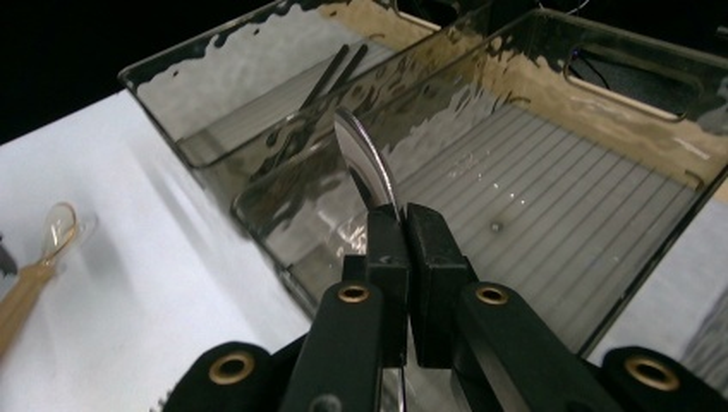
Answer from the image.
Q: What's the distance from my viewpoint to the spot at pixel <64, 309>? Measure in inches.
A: I'd estimate 9.8 inches.
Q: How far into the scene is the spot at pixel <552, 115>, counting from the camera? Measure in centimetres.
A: The depth is 30.0 centimetres.
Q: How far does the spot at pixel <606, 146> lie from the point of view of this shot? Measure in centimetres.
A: It's 27.6 centimetres away.
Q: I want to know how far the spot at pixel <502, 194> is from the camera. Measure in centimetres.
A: The depth is 26.0 centimetres.
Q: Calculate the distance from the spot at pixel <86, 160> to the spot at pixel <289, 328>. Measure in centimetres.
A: My estimate is 27.6 centimetres.
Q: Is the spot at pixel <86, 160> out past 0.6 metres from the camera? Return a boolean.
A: False
